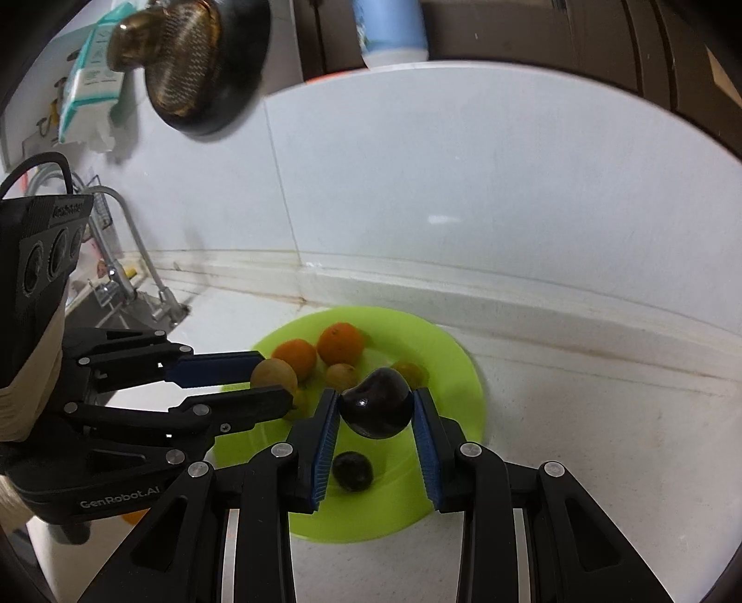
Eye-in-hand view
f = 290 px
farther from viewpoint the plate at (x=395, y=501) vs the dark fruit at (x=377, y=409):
The plate
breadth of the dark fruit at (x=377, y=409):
2.9 centimeters
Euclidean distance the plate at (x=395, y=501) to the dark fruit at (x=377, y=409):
8.9 centimeters
